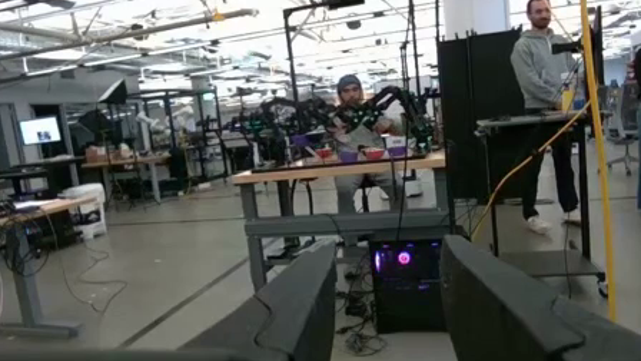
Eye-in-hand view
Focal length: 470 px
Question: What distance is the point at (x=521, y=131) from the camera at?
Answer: 2.55 meters

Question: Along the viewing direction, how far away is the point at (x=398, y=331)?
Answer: 2.32 meters

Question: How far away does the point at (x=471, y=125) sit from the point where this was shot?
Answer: 2.71 meters

